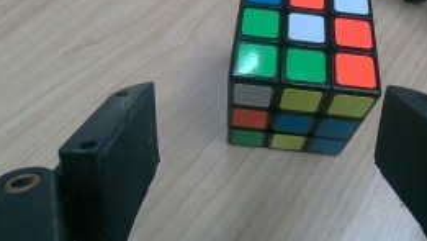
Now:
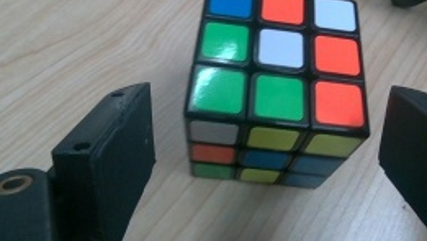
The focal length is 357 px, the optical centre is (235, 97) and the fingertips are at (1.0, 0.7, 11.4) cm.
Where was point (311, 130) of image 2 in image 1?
[332, 91]
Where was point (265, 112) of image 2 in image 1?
[295, 76]
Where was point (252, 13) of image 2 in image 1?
[282, 1]
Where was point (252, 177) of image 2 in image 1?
[281, 144]
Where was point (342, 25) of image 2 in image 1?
[357, 9]
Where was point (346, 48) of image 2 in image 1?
[360, 27]
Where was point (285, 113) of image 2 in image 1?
[311, 77]
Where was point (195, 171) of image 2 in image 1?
[232, 138]
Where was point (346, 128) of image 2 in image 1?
[361, 89]
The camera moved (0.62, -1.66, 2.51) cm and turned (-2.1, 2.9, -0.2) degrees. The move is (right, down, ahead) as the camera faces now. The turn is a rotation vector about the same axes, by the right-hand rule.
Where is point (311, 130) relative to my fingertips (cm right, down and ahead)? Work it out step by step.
Same point in image 1: (332, 91)
Lens distortion: small
Corrected for the turn = (332, 91) rotated by (2.1, -2.9, 0.2) degrees = (313, 78)
Parallax in y = 78 - 130 = -52 px
Pixels from centre = 78 - 97 = -19 px
Depth = (focal length * move down - pixels from centre * move ahead) / parallax = (357 * (-1.66) - (-19) * 2.51) / (-52) = (-592.62 - (-47.69)) / (-52) = -544.93 / (-52) = 10.5 cm
Right of the camera = (x - centre x) * depth / focal length = (311 - 235) * 10.5 / 357 = 2.2 cm
Down from the camera = (y - centre y) * depth / focal length = (130 - 97) * 10.5 / 357 = 1.0 cm
From the fingertips = (right, down, depth) - fingertips = (2.2, 1.0, 10.5) - (1.0, 0.7, 11.4) = (1.2, 0.3, -0.9) cm
Is that point where the fingertips would close? yes
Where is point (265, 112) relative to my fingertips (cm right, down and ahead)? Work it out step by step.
Same point in image 1: (295, 76)
Lens distortion: small
Corrected for the turn = (295, 76) rotated by (2.1, -2.9, 0.2) degrees = (277, 63)
Parallax in y = 63 - 112 = -49 px
Pixels from centre = 63 - 97 = -34 px
Depth = (focal length * move down - pixels from centre * move ahead) / parallax = (357 * (-1.66) - (-34) * 2.51) / (-49) = (-592.62 - (-85.34)) / (-49) = -507.28 / (-49) = 10.4 cm
Right of the camera = (x - centre x) * depth / focal length = (265 - 235) * 10.4 / 357 = 0.9 cm
Down from the camera = (y - centre y) * depth / focal length = (112 - 97) * 10.4 / 357 = 0.4 cm
From the fingertips = (right, down, depth) - fingertips = (0.9, 0.4, 10.4) - (1.0, 0.7, 11.4) = (-0.1, -0.3, -1.0) cm
Is that point where the fingertips would close? yes
